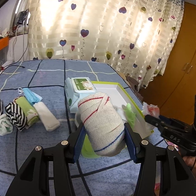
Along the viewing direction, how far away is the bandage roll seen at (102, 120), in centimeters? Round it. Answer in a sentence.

The range from the camera to the bandage roll seen at (102, 120) is 10 centimeters.

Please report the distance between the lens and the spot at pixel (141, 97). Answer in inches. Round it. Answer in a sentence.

In this image, the depth of the spot at pixel (141, 97) is roughly 37 inches.

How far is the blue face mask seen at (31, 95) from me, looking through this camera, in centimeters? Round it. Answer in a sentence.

From the lens, the blue face mask seen at (31, 95) is about 24 centimeters away.

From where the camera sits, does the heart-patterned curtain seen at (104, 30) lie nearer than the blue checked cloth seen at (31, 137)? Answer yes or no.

no

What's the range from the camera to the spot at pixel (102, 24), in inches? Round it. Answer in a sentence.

The distance from the camera to the spot at pixel (102, 24) is 20 inches.

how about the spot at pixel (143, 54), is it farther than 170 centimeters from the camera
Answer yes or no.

no

